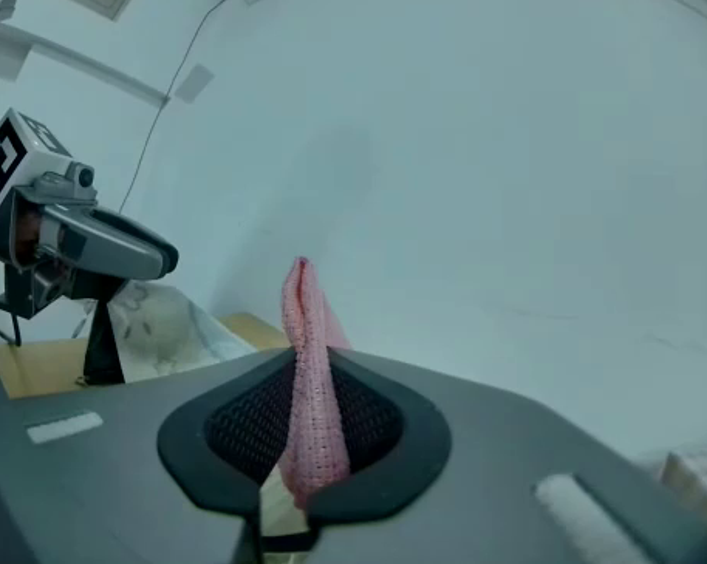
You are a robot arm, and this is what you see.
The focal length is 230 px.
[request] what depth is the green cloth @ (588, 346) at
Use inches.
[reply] not in view
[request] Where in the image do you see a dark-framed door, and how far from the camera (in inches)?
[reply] can't see any dark-framed door
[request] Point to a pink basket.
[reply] not in this picture
